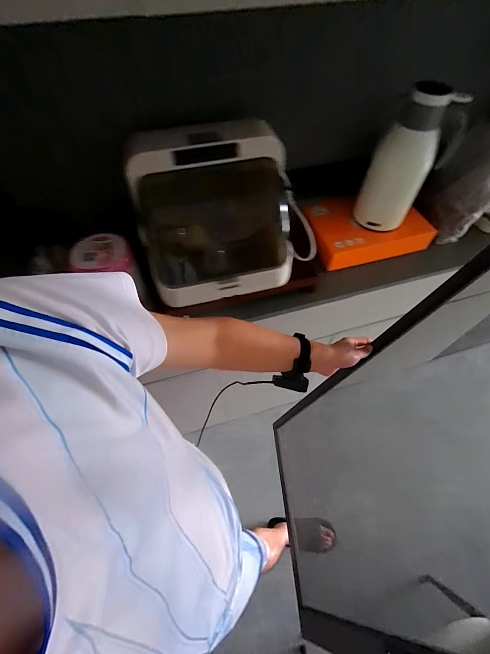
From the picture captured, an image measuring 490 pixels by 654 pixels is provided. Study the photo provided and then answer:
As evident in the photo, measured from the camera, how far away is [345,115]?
2.092 ft

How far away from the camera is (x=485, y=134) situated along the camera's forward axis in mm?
797

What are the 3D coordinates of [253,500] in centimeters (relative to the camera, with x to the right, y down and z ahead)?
(4.2, 81.0, 131.8)

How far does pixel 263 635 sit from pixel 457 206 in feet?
5.31

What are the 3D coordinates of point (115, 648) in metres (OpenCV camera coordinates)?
(-0.083, 0.207, 0.182)

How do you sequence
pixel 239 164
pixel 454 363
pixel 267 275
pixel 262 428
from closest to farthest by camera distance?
1. pixel 239 164
2. pixel 267 275
3. pixel 262 428
4. pixel 454 363

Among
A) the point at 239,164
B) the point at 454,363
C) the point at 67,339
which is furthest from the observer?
the point at 454,363

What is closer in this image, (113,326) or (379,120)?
(113,326)

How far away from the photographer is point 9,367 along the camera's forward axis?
19.5 centimetres

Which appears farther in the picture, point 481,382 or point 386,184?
point 481,382

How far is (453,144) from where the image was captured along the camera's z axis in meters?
0.66

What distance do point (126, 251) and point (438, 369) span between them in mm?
1708

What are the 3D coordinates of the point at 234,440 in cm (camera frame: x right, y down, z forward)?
(-5.4, 57.3, 142.4)

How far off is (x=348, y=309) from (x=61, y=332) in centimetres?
75.3

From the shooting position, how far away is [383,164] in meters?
0.67

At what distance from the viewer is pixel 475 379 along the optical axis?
1546 mm

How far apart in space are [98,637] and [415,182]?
0.91 meters

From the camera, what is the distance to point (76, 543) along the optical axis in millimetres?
183

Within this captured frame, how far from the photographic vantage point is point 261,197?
59.3 centimetres

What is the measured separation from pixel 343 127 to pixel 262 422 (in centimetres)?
121.9

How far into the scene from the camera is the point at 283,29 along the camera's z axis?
33.7 centimetres

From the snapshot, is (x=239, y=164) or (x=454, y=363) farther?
(x=454, y=363)

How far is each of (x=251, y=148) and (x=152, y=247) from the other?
0.29 meters
